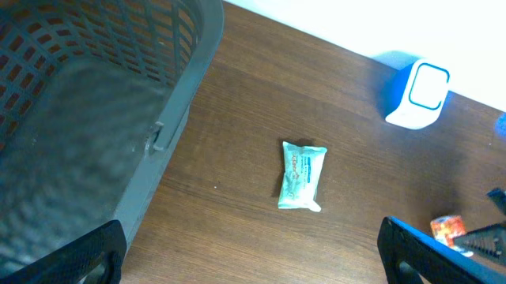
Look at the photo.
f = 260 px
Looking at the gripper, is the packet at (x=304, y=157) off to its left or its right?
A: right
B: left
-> A
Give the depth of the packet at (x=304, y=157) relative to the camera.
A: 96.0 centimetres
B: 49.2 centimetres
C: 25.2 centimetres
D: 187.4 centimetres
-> B
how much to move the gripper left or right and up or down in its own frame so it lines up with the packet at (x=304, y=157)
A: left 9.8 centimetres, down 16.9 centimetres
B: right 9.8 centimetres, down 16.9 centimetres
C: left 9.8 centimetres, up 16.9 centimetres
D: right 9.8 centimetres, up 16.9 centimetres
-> B
